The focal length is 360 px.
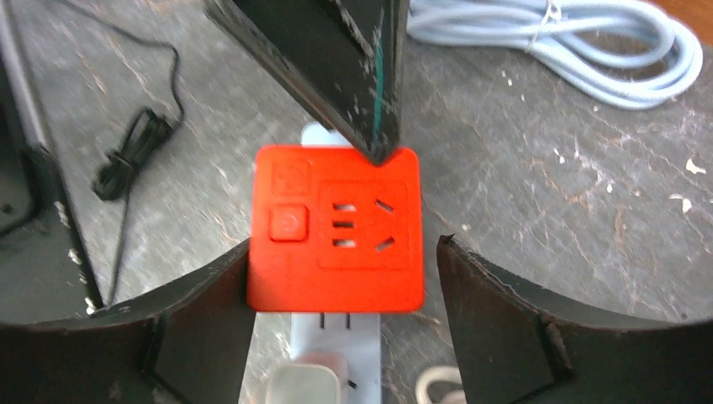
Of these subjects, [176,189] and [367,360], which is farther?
[176,189]

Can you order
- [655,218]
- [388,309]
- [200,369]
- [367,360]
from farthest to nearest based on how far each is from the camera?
[655,218] > [367,360] > [388,309] > [200,369]

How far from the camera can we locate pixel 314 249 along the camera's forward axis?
12.2cm

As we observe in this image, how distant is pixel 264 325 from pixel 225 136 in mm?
124

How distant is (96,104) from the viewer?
0.256 metres

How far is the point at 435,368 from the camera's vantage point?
0.622ft

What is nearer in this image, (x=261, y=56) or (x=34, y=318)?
(x=261, y=56)

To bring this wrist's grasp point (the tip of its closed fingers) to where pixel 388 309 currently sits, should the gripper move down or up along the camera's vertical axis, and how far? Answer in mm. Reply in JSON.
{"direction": "down", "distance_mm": 17}

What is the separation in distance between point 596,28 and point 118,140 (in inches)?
12.26

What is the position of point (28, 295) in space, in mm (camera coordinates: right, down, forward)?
(-199, 56, 219)

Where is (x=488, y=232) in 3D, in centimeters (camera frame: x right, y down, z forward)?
(7.8, 1.7, 21.3)

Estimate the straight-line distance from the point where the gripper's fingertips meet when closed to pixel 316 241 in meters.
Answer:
0.029

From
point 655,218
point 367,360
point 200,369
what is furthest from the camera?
point 655,218

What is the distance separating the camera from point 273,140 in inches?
9.39

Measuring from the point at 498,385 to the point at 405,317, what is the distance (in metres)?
0.117

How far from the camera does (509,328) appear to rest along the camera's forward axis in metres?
0.082

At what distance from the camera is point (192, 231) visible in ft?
0.739

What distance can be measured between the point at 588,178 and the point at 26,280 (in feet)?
1.144

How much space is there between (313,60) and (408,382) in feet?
0.555

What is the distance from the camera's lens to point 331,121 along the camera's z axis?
0.116 meters

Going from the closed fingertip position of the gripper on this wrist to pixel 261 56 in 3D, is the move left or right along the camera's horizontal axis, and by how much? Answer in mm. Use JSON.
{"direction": "left", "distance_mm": 23}

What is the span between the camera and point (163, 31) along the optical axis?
0.269 m

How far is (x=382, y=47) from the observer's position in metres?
0.111

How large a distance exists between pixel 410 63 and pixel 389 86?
0.145 metres

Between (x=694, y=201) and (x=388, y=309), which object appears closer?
(x=388, y=309)

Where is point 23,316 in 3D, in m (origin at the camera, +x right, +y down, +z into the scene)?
(-0.198, 0.067, 0.215)

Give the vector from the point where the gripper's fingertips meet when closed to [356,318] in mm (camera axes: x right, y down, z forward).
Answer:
(3, 40, 29)
